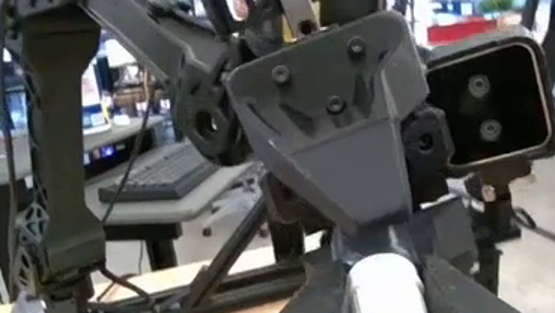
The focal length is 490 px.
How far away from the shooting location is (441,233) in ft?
0.513

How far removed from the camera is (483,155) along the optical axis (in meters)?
0.185

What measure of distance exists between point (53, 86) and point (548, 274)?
2231mm

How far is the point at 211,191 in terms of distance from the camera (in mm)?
895

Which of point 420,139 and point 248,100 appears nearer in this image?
point 248,100

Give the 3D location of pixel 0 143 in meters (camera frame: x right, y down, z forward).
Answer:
(-0.602, -0.025, 1.142)

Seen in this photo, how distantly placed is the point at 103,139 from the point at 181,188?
0.313 metres

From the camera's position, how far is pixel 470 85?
18.2 centimetres

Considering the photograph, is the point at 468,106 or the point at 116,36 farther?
the point at 116,36

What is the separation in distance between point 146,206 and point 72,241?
297mm

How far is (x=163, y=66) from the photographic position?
312 millimetres

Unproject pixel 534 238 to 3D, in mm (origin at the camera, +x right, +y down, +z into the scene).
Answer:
(1366, 432, 2425)

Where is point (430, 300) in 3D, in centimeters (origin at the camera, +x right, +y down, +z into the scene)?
(2.8, 2.7, 8.6)

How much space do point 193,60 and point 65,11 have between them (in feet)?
0.699

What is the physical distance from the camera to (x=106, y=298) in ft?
2.169

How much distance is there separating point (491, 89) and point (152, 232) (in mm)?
731

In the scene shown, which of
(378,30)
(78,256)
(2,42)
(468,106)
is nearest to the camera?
(378,30)

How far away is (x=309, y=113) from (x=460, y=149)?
0.248 feet

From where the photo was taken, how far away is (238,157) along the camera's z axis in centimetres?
29.1

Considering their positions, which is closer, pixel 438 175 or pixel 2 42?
pixel 438 175

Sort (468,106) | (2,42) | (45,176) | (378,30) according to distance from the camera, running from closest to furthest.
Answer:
(378,30)
(468,106)
(2,42)
(45,176)

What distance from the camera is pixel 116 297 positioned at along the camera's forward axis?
0.665 meters

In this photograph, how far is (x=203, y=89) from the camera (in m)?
0.274
